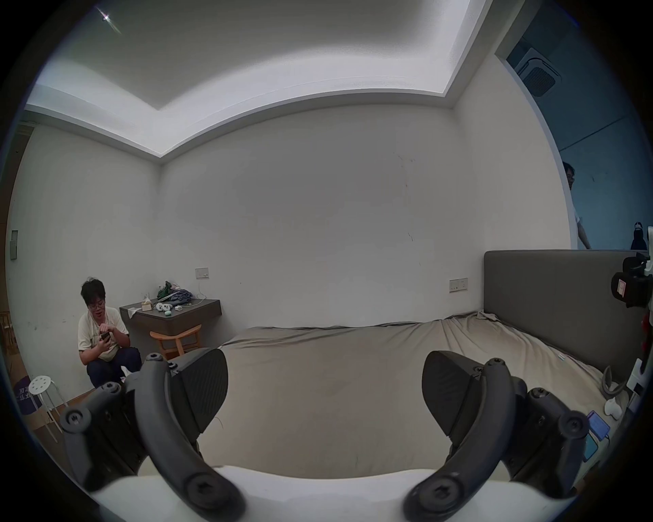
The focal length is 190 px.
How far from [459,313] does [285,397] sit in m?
1.404

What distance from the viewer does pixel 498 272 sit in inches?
40.76

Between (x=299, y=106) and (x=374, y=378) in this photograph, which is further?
(x=299, y=106)

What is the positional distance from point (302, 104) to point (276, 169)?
2.124 ft

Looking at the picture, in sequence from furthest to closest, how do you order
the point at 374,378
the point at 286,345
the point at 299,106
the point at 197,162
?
the point at 197,162, the point at 299,106, the point at 286,345, the point at 374,378

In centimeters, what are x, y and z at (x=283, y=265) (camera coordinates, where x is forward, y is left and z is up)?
(146.9, 33.8, -2.9)

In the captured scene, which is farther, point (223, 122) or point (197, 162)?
point (197, 162)

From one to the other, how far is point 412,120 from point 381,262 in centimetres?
128.0

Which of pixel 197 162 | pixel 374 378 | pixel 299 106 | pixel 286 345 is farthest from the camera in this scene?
pixel 197 162

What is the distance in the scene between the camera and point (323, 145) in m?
1.385

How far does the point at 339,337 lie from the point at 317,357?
0.288m

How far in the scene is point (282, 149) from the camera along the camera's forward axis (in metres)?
1.430

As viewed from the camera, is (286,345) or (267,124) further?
(267,124)

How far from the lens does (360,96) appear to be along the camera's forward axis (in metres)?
1.228

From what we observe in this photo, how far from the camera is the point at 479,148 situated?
3.463 feet

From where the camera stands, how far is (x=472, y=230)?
49.29 inches

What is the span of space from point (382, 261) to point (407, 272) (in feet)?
0.683

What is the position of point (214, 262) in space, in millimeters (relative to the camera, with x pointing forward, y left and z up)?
(1557, 1016, -9)

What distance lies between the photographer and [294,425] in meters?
0.494

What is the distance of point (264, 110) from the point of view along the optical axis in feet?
4.267

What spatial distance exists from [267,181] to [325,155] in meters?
0.515

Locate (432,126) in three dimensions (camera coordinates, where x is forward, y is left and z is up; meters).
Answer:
(1.247, -0.912, 1.172)

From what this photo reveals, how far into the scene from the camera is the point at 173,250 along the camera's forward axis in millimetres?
1630
